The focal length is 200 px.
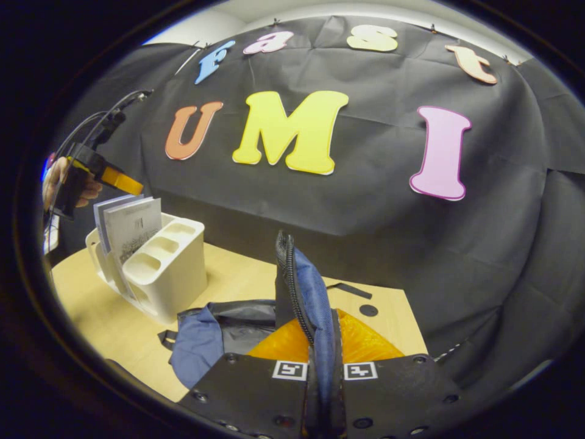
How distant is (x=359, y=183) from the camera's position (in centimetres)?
50.0

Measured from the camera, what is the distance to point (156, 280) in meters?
0.274

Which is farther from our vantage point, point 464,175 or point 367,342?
point 464,175

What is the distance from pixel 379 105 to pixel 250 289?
700 mm

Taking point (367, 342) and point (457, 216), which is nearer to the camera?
point (367, 342)

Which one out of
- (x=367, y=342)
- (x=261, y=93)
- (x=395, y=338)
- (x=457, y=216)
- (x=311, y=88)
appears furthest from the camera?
(x=261, y=93)

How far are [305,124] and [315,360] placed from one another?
61.3 cm

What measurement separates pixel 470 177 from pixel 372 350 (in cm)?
55.5

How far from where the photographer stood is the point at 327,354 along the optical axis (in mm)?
74

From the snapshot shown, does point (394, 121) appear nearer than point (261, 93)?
Yes

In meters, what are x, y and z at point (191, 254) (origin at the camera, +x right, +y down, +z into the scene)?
(-0.230, 0.082, 0.402)

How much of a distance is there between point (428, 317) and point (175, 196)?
1.122m

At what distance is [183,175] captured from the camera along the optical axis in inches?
28.84

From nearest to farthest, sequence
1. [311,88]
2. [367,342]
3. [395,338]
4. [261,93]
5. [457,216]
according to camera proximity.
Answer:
1. [367,342]
2. [395,338]
3. [457,216]
4. [311,88]
5. [261,93]

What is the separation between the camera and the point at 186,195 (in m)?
0.739

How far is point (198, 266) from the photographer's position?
43.5 cm

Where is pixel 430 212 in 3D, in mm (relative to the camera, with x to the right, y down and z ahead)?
(357, -30, 434)

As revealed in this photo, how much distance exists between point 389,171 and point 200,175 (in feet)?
2.147

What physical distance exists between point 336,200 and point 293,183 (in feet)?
0.457

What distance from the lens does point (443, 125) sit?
0.367m

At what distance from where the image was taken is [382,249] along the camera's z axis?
1.700 ft

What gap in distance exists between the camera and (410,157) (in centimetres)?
42.7

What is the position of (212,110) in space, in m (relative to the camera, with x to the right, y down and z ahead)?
(-0.348, -0.516, 0.662)
